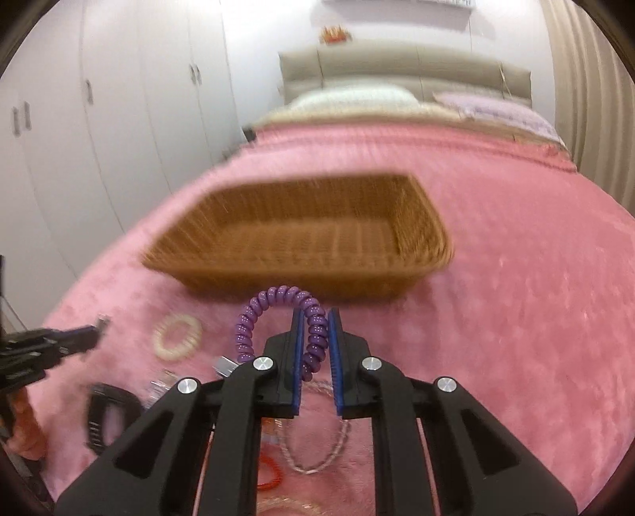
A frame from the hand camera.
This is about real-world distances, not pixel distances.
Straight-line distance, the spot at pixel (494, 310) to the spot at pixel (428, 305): 6.8 centimeters.
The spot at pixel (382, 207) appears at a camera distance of 30.1 centimeters.
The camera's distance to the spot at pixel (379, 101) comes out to 96.3 centimeters.
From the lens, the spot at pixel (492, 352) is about 14.5 centimeters away.
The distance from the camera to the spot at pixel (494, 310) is 17.7 centimeters.
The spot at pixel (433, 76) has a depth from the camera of 115.1 centimeters.
